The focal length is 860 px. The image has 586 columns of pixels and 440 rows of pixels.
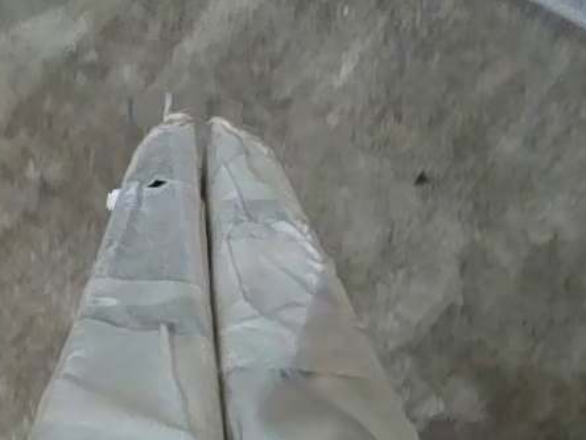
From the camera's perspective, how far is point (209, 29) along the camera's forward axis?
2.486ft

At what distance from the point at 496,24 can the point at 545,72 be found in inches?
2.36

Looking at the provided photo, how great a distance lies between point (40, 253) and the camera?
2.194 ft

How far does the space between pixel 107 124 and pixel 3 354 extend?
212 mm

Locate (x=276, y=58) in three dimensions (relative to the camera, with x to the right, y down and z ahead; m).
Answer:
(-0.017, -0.142, 0.762)

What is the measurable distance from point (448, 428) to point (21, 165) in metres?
0.397

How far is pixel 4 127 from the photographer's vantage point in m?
0.694

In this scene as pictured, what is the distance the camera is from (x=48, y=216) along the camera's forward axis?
67.9cm

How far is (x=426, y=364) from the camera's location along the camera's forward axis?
707mm

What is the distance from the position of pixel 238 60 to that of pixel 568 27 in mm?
301

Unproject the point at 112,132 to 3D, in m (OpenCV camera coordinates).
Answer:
(-0.154, -0.074, 0.711)

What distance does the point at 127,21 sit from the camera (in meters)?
0.746

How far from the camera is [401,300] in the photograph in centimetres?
71.8

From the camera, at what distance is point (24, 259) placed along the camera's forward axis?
0.665 meters

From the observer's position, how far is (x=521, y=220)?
760 millimetres

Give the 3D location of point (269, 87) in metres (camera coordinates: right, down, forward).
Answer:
(-0.023, -0.115, 0.752)
